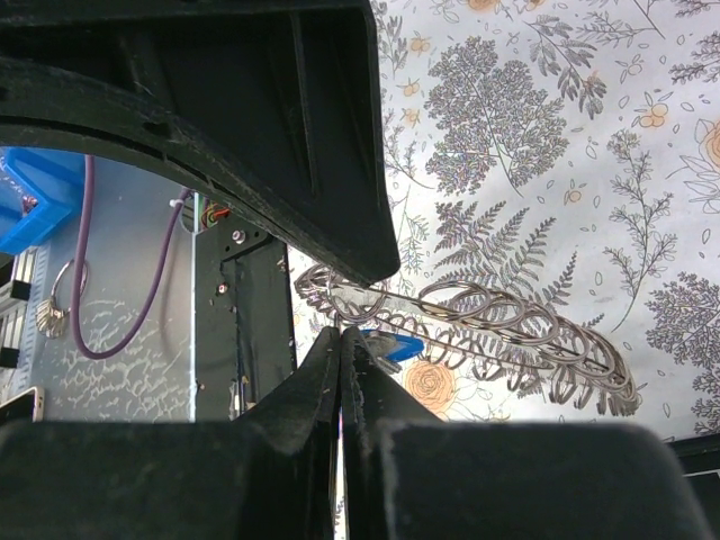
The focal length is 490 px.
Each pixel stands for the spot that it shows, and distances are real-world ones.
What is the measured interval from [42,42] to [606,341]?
290mm

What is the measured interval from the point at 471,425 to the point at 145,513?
2.2cm

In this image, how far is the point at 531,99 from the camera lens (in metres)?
0.36

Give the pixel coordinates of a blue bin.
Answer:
(20, 191)

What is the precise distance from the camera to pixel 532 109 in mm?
362

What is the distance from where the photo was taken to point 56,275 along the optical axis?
69.5 centimetres

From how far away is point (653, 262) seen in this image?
0.29m

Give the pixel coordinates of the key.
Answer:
(394, 345)

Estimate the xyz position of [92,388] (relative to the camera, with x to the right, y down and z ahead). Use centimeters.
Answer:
(-31.6, 14.0, 55.9)

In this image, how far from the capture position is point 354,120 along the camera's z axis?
0.14m

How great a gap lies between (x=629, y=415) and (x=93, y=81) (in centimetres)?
29.3

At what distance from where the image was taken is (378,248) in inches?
5.96

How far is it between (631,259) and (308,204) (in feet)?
0.78

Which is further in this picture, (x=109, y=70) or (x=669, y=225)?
(x=669, y=225)

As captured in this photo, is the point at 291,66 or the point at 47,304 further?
the point at 47,304

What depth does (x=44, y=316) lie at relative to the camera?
67.0 centimetres

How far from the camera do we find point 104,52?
10.6 cm

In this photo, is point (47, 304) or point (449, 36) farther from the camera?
point (47, 304)

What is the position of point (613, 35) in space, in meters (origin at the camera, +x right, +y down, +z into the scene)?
(0.177, -0.164, 0.344)

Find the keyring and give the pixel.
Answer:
(504, 326)
